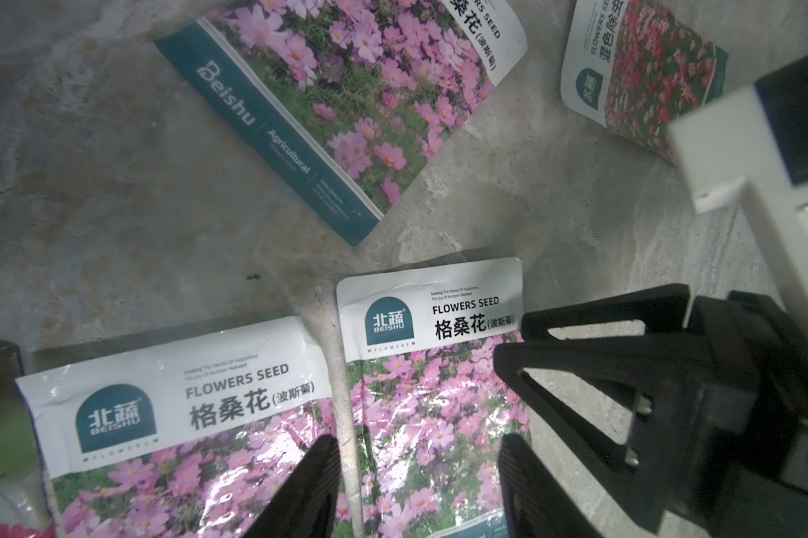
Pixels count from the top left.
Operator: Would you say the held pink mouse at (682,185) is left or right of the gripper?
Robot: not in the image
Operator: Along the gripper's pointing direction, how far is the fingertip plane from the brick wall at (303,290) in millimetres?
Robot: not in view
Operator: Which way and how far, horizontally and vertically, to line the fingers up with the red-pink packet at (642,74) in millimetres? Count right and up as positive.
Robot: [170, 112]
